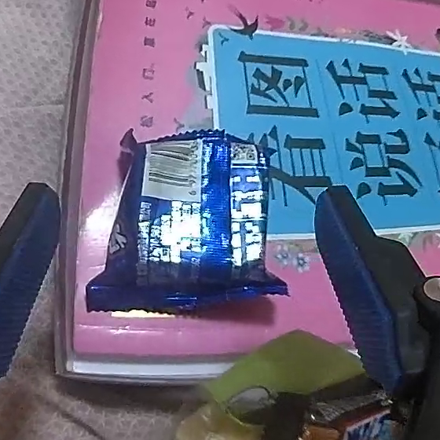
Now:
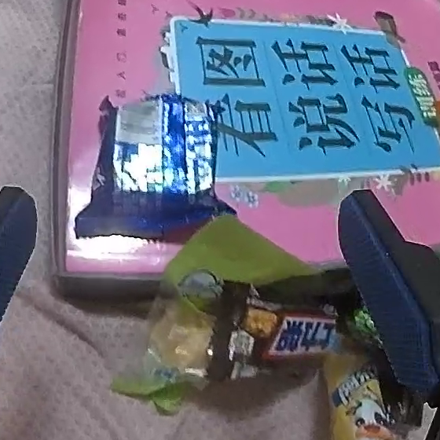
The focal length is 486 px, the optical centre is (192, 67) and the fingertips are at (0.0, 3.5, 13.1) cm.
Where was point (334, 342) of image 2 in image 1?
[386, 432]
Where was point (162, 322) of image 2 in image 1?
[191, 421]
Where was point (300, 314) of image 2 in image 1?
[359, 417]
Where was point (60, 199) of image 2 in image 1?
[69, 256]
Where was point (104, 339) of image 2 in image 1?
[120, 439]
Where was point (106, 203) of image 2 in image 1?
[126, 272]
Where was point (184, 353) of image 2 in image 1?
out of view
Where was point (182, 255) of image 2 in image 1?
[231, 369]
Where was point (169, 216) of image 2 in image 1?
[205, 291]
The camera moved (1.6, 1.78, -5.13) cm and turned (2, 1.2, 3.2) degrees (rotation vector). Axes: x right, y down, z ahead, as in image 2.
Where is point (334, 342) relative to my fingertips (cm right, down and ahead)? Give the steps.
Same point in image 1: (386, 432)
Lens distortion: too large to triangulate
Depth by eye ≈ 18.3 cm
Right of the camera ≈ 6.3 cm
Down from the camera ≈ 12.1 cm
From the fingertips = (right, down, depth) − fingertips = (6.3, 12.1, 18.3) − (0.0, 3.5, 13.1) = (6.3, 8.6, 5.2) cm
Is that point where the fingertips would close? no
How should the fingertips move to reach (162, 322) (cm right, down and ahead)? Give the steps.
Same point in image 1: (191, 421)
Lens distortion: too large to triangulate
Depth by eye ≈ 17.1 cm
Right of the camera ≈ -1.2 cm
Down from the camera ≈ 10.0 cm
From the fingertips = (right, down, depth) − fingertips = (-1.2, 10.0, 17.1) − (0.0, 3.5, 13.1) = (-1.2, 6.5, 4.0) cm
Is that point where the fingertips would close? no
